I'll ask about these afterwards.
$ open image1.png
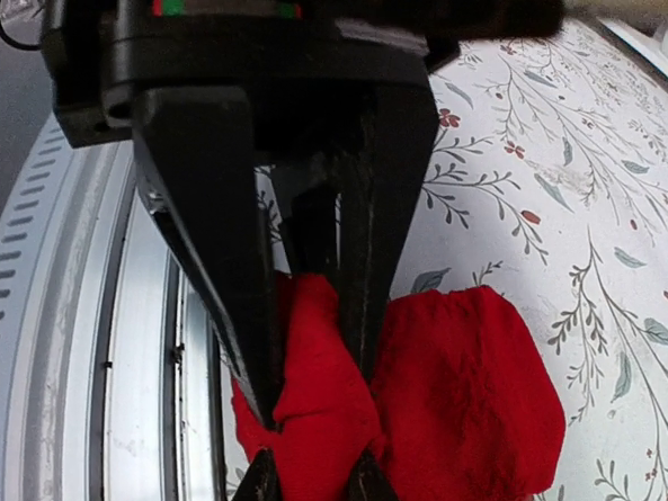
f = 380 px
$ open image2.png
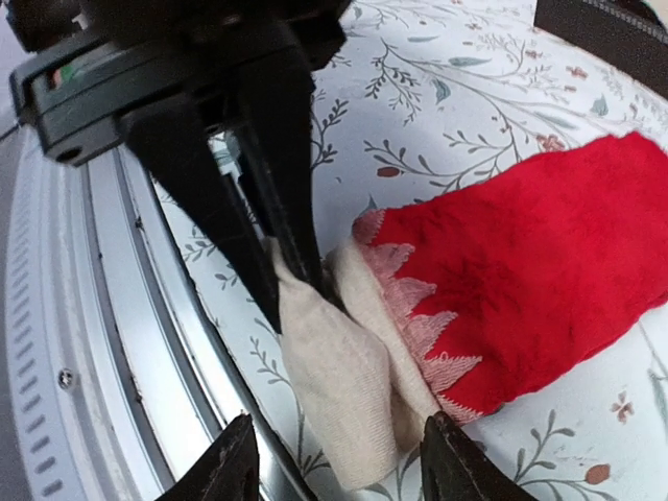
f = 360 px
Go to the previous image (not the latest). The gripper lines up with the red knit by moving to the right.
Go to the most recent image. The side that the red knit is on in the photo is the right.
